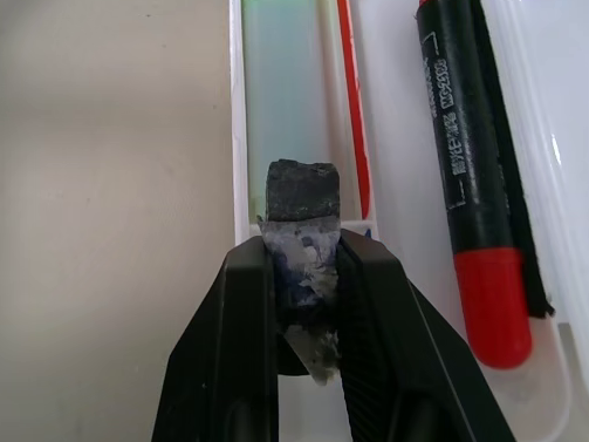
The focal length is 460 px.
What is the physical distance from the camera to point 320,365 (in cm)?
8.9

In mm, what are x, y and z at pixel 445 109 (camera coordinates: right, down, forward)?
(48, -36, 151)

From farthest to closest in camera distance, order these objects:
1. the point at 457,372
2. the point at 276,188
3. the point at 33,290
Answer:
the point at 33,290, the point at 276,188, the point at 457,372

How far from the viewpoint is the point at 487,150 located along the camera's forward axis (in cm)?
14.4

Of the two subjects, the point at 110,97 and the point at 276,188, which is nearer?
the point at 276,188

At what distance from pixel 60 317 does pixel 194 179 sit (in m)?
0.06

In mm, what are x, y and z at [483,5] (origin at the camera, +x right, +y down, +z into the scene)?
(64, -73, 157)

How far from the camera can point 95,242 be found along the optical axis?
0.15m

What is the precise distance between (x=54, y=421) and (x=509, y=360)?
0.435 feet

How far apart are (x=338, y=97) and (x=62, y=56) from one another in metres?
0.10

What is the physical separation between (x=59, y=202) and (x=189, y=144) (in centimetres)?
4.8

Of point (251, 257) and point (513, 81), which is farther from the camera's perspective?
point (513, 81)

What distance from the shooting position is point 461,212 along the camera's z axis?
0.468ft

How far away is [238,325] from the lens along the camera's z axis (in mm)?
66

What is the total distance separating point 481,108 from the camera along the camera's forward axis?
147 millimetres

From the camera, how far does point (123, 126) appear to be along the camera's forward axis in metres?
0.16

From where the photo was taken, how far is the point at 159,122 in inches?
6.34
